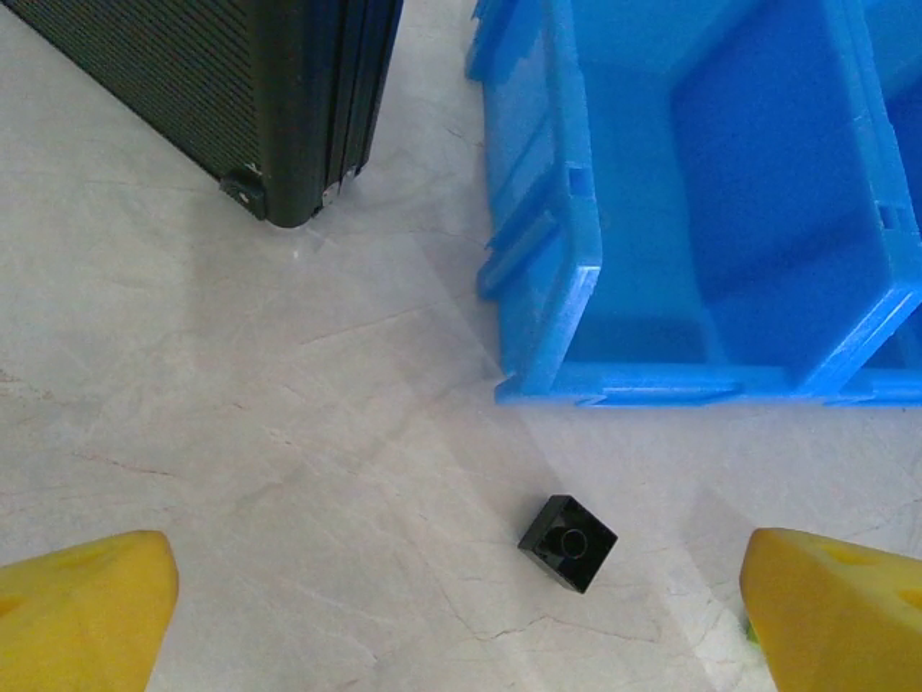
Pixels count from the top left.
the small black square brick seen at [568, 541] camera depth (metres) = 0.260
the small black square brick seen at [568, 541] span across (metres) = 0.035
proximity winner the black case seen at [267, 90] vs the blue tray seen at [706, 241] = black case
